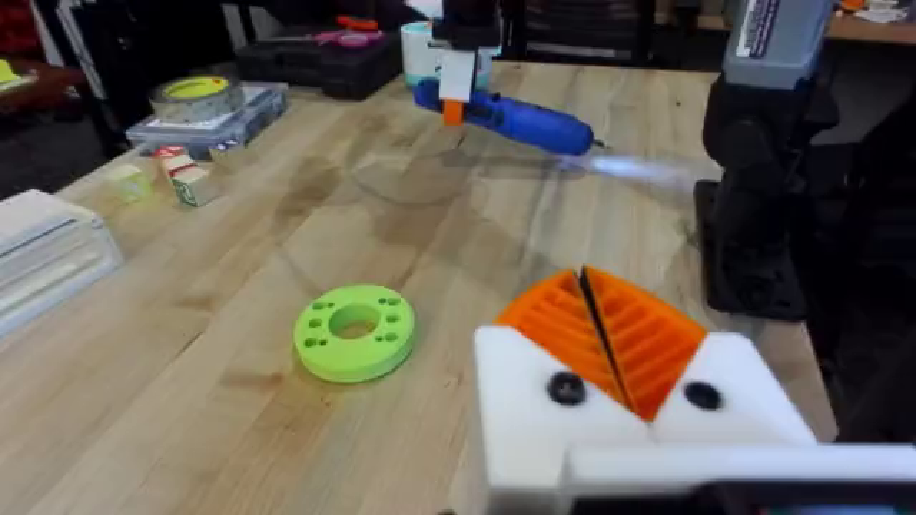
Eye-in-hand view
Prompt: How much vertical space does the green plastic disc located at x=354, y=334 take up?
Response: Its top is 21 millimetres up.

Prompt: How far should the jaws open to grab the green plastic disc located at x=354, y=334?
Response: My estimate is 85 millimetres.

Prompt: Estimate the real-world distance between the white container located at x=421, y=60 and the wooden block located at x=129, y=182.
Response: I get 421 millimetres.

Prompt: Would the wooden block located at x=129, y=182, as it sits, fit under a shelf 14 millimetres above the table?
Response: Nope

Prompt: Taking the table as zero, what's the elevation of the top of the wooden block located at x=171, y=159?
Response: Its top is 31 millimetres up.

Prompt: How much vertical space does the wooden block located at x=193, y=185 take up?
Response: It's 30 millimetres tall.

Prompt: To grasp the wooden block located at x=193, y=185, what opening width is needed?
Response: The wooden block located at x=193, y=185: about 41 millimetres.

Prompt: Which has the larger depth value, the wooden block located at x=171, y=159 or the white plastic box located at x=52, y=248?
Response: The wooden block is more distant.

